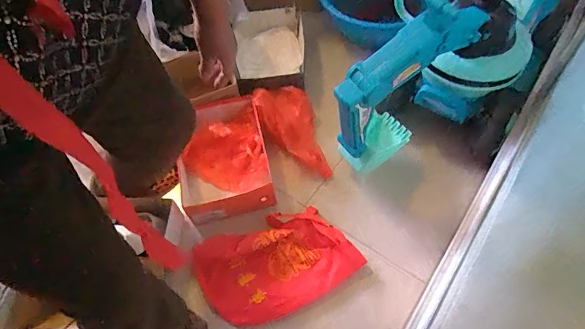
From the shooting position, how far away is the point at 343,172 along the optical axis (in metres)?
1.127

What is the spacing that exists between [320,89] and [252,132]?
0.382m

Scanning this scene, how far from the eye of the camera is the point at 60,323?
0.864 meters

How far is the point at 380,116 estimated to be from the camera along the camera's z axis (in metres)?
1.102

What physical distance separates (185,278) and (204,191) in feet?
0.773

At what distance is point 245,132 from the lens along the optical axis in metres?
1.103

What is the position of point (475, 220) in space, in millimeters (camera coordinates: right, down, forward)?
(384, 116, 876)

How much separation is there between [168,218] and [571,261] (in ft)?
3.210

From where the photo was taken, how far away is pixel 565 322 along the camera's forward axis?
953 mm

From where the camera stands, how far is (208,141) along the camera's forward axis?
3.662 ft

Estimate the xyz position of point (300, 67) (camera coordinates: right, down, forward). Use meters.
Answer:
(0.025, -0.300, 1.290)

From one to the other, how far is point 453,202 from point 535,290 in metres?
0.325

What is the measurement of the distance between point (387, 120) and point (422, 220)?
10.62 inches

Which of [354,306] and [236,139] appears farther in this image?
[236,139]

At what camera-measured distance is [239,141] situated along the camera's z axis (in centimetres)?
110.2

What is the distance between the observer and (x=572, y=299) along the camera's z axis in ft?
3.095

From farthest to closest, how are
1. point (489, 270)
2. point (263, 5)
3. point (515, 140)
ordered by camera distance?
point (263, 5), point (489, 270), point (515, 140)

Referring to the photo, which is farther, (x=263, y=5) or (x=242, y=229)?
(x=263, y=5)

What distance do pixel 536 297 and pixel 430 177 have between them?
16.17 inches

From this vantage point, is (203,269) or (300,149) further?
(300,149)

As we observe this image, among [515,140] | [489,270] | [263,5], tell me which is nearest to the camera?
[515,140]

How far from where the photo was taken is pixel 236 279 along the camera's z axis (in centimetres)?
96.5

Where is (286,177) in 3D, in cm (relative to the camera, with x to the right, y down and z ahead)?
(-1.7, 3.4, 111.6)
